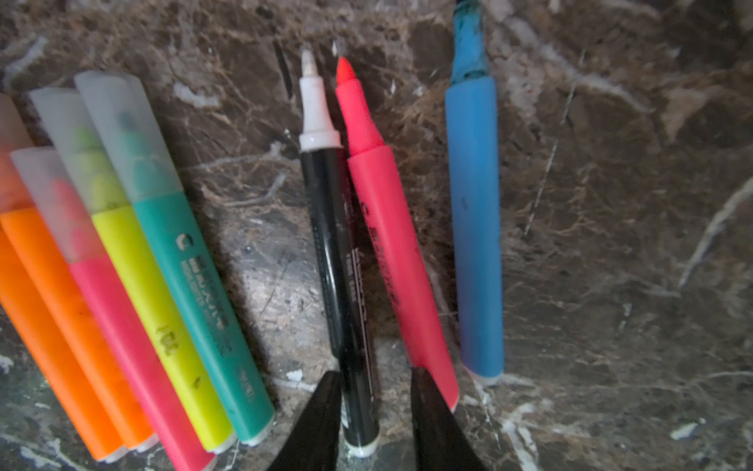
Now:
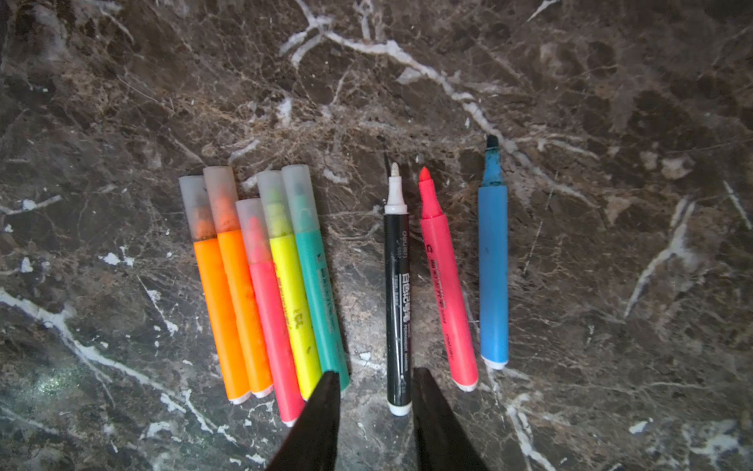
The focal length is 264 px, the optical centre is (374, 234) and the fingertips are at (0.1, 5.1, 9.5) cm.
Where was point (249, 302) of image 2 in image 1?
[87, 322]
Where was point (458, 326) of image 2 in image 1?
[423, 328]
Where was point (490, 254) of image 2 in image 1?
[469, 210]
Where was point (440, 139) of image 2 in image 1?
[372, 5]
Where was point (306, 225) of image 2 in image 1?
[147, 187]
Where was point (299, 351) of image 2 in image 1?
[182, 386]
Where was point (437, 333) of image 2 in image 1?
[396, 335]
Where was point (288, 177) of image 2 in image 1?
[96, 99]
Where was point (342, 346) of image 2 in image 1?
[255, 367]
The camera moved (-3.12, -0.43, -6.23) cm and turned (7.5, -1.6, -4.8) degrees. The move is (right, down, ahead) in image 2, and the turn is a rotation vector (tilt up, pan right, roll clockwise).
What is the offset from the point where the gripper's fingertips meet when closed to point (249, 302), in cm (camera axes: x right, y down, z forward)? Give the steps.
In image 1: (87, 322)
Lens distortion: small
Corrected for the turn = (87, 322) rotated by (-7.5, 1.6, 4.8) degrees = (82, 334)
Parallax in x = 82 - 249 = -167 px
Pixels from centre = 82 - 374 = -292 px
Depth = (focal length * move right - pixels from centre * move ahead) / parallax = (264 * (-3.12) - (-292) * (-6.23)) / (-167) = (-823.68 - 1819.16) / (-167) = -2642.84 / (-167) = 15.8 cm
Right of the camera ~ -7.5 cm
Down from the camera ~ 3.8 cm
Offset = (right, down, depth) - fingertips = (-7.5, 3.8, 15.8) - (0.1, 5.1, 9.5) = (-7.6, -1.3, 6.3) cm
If I closed now, would that point be between the fingertips? no
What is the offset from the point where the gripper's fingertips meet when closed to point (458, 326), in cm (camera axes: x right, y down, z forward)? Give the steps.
In image 1: (423, 328)
Lens distortion: small
Corrected for the turn = (423, 328) rotated by (-7.5, 1.6, 4.8) degrees = (424, 374)
Parallax in y = 374 - 326 = 48 px
Pixels from centre = 374 - 234 = 140 px
Depth = (focal length * move down - pixels from centre * move ahead) / parallax = (264 * (-0.43) - 140 * (-6.23)) / 48 = (-113.52 - (-872.2)) / 48 = 758.68 / 48 = 15.8 cm
Right of the camera ~ 5.0 cm
Down from the camera ~ 5.1 cm
Offset = (right, down, depth) - fingertips = (5.0, 5.1, 15.8) - (0.1, 5.1, 9.5) = (4.9, 0.0, 6.3) cm
If I closed now, would that point be between the fingertips? no
